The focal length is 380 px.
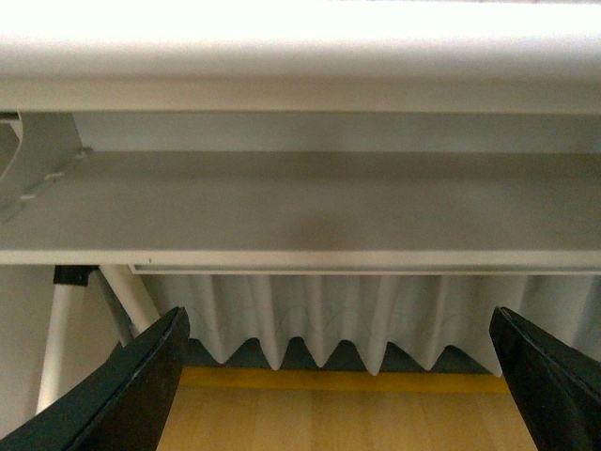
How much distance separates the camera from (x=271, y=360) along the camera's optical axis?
0.800 m

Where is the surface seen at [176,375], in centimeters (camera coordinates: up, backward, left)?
(-3.5, -9.1, 3.0)

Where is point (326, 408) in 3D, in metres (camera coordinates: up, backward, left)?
(-0.362, -0.763, -0.053)

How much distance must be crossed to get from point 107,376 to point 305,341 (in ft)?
2.546

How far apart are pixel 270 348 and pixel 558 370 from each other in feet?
2.539

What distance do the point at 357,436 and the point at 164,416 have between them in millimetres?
741

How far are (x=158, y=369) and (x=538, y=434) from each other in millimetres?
84

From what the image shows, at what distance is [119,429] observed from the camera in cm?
6.9

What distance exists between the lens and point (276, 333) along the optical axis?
80.8 centimetres

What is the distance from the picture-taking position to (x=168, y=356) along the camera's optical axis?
0.086 metres

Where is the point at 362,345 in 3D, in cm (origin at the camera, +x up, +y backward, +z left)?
(-25.0, -81.8, -13.5)

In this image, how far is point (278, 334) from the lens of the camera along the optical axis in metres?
0.809

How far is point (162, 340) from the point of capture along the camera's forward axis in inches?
3.28

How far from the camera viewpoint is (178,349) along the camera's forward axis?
0.093 meters

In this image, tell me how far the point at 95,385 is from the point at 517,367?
9.1cm

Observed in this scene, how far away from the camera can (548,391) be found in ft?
0.255

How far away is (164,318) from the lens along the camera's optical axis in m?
0.092
